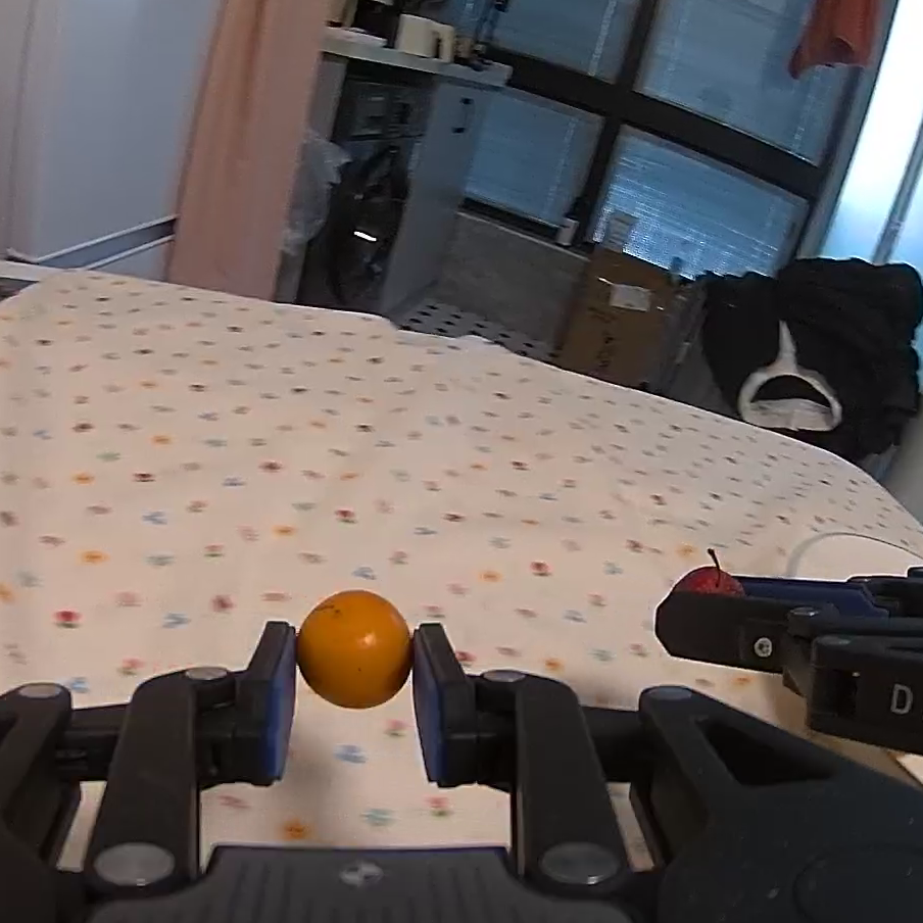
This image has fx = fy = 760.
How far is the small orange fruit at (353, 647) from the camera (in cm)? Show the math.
Real size ≈ 2.3 cm
Opposite edges: (353, 590), (353, 708)
Apparent size = 708 - 590 = 118 px
Distance = focal length · real size / apparent size = 760 · 2.3 / 118 = 14.8 cm
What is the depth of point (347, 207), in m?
1.71
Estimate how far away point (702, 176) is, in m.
2.42
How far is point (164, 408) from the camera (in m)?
0.36
